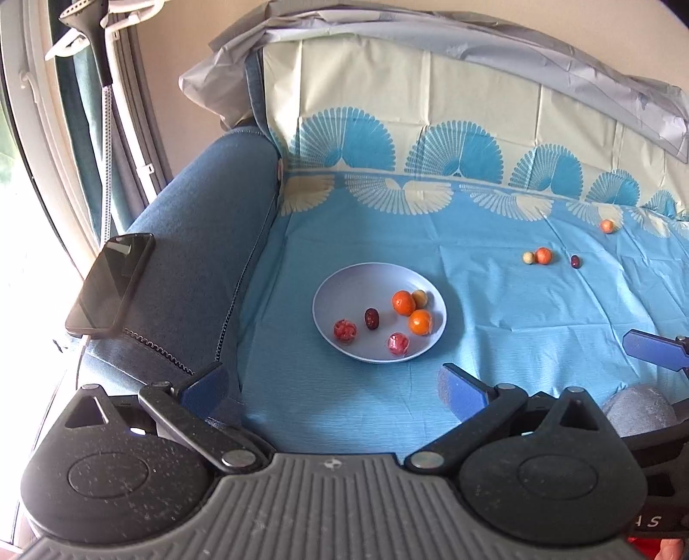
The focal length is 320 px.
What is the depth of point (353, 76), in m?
0.627
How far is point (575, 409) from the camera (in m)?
0.073
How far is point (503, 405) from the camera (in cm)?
8.2
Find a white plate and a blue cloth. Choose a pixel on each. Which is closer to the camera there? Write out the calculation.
White plate: pixel (355, 288), depth ≈ 50.4 cm
Blue cloth: pixel (537, 327), depth ≈ 43.9 cm
Comparison: 43.9 < 50.4
Answer: blue cloth
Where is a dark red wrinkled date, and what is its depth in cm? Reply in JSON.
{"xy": [371, 318], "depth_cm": 44.9}
